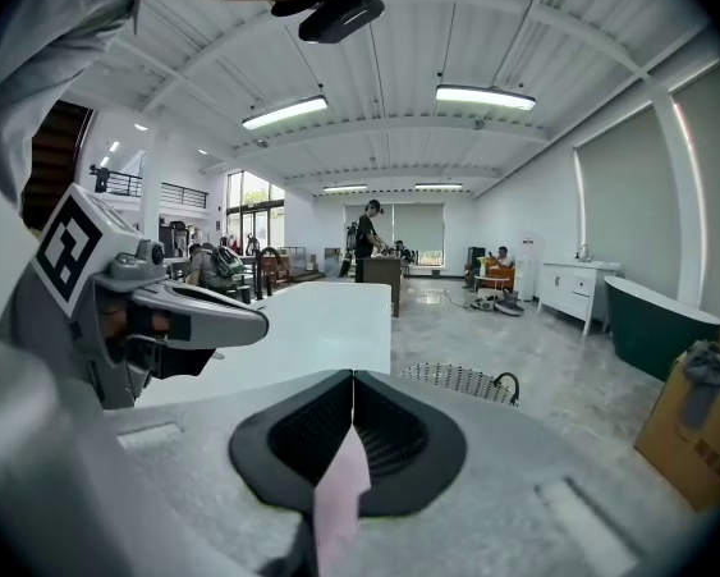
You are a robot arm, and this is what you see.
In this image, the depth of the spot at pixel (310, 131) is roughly 2.3m.
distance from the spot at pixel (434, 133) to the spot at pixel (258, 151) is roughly 2.9m
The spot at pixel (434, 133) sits 2.4m from the camera.
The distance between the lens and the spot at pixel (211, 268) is 1.7m.
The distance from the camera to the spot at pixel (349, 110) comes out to 2.0m.
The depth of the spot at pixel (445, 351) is 1.5m.
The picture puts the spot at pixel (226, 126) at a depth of 1.9m.
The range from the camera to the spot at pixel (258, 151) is 2.5m.
